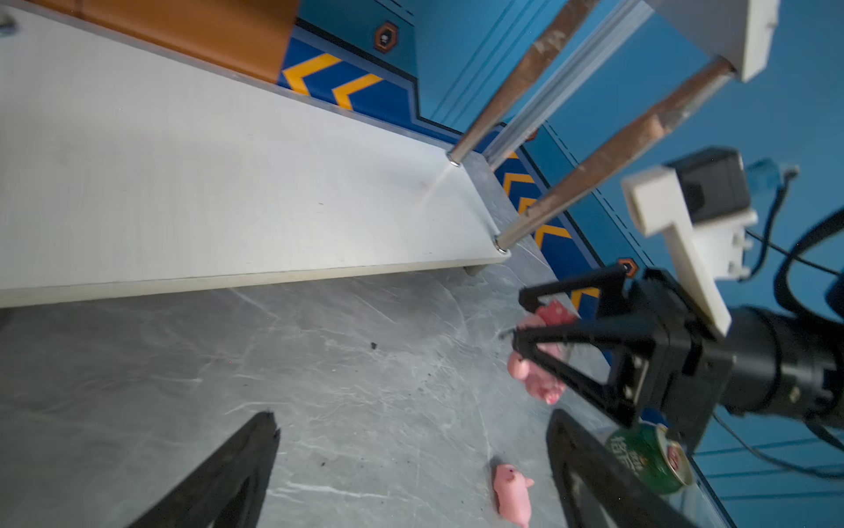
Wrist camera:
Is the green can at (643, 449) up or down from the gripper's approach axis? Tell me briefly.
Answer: The gripper should go down.
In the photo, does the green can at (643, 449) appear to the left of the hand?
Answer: no
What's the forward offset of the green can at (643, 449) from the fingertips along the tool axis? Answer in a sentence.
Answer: Counting only the direction the gripper points, the green can at (643, 449) is ahead of the jaw tips by 0.133 metres.
